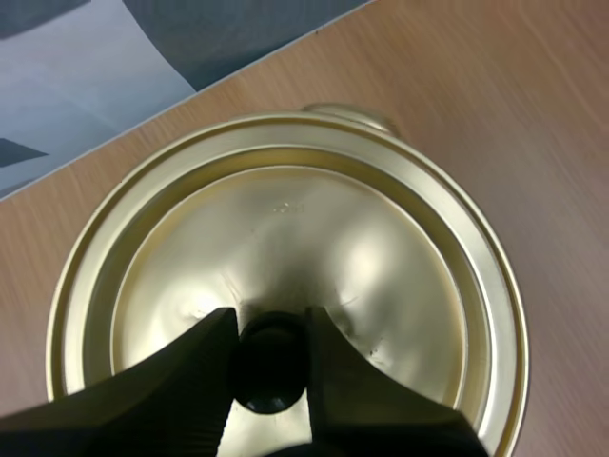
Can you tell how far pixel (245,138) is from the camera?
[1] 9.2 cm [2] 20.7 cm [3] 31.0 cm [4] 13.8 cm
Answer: [4] 13.8 cm
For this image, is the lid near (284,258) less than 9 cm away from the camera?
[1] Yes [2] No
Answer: [2] No
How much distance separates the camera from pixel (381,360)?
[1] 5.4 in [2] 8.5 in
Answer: [1] 5.4 in
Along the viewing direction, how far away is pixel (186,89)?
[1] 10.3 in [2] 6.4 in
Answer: [1] 10.3 in
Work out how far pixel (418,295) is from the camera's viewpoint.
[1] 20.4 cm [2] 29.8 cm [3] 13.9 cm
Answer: [3] 13.9 cm
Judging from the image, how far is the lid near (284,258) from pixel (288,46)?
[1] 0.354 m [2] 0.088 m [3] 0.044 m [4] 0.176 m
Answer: [4] 0.176 m
